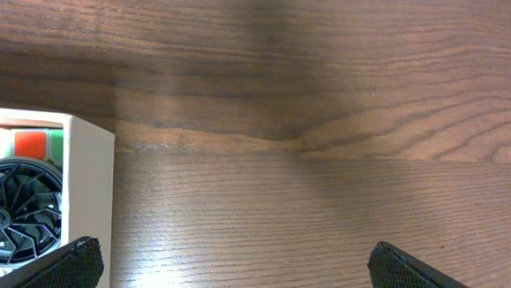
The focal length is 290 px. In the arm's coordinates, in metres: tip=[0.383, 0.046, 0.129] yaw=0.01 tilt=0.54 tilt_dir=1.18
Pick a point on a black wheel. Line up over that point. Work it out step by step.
Black wheel: at (8, 197)
Where the gripper would land: (193, 212)
Error right in the image ~ -0.094 m
Error up in the image ~ 0.019 m
Image right, in the arm's axes = (cos(yaw), sin(yaw)) = (cos(0.01), sin(0.01)) = (1.000, 0.010)
Image up, in the arm's axes = (-sin(yaw), cos(yaw)) = (-0.010, 1.000)
Move = error right * image right + error up * image up = -0.094 * (1.000, 0.010) + 0.019 * (-0.010, 1.000) = (-0.094, 0.018) m
Target = tip + move = (0.383, 0.046) + (-0.094, 0.018) = (0.289, 0.064) m
Length of the move = sqrt((-0.094)**2 + 0.018**2) = 0.096 m
Lined up to begin with (within 0.02 m)? 0.096 >= 0.02, so no
